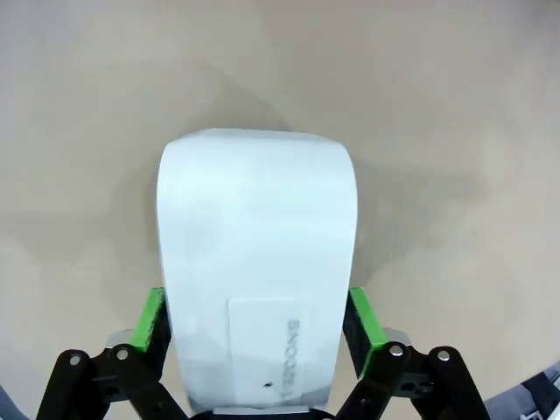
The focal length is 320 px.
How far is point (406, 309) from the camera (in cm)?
16.2
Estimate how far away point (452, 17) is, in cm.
11.7
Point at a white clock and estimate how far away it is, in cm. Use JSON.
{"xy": [255, 228], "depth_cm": 7.9}
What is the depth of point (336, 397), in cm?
17.7
